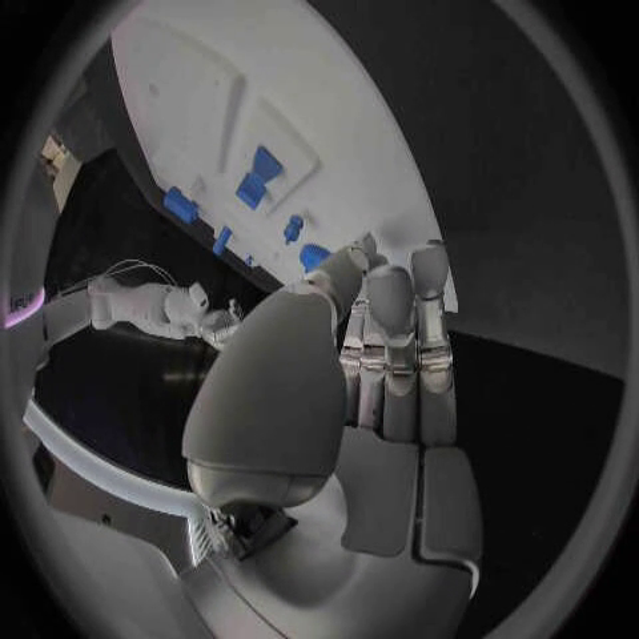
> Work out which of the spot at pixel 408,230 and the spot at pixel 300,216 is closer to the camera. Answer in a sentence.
Between the spot at pixel 408,230 and the spot at pixel 300,216, the one that comes first in depth is the spot at pixel 408,230.
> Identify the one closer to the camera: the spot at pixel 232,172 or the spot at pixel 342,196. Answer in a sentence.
Out of the spot at pixel 232,172 and the spot at pixel 342,196, closest to the camera is the spot at pixel 342,196.
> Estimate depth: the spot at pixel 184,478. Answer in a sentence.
Looking through the camera, the spot at pixel 184,478 is about 114.0 cm away.
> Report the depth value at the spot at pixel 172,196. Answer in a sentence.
The spot at pixel 172,196 is at a depth of 22.1 cm.
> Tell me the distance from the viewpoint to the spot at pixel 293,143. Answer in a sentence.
In this image, the depth of the spot at pixel 293,143 is roughly 8.9 cm.
